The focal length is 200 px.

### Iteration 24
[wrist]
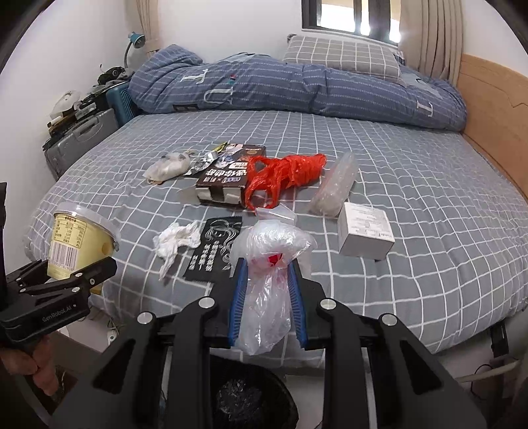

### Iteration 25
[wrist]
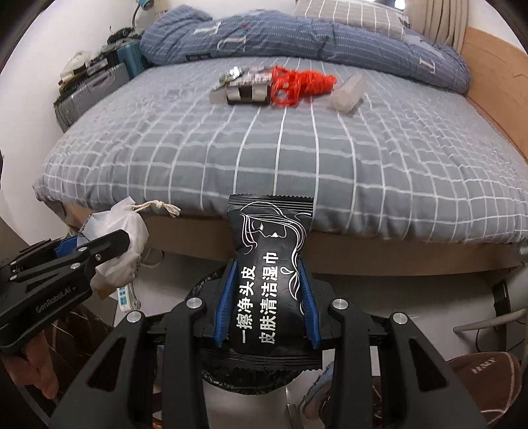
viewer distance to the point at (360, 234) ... 254mm
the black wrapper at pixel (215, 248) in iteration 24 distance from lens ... 273mm
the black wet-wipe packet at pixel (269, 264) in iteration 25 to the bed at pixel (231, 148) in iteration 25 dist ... 194mm
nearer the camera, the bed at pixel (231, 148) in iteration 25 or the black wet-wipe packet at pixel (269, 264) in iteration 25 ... The black wet-wipe packet
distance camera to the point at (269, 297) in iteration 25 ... 99mm
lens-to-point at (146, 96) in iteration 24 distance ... 857mm
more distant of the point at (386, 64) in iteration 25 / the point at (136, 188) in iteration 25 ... The point at (386, 64) in iteration 25
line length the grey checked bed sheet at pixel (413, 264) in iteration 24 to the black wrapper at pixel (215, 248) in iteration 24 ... 296mm
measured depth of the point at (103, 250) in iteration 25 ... 111mm
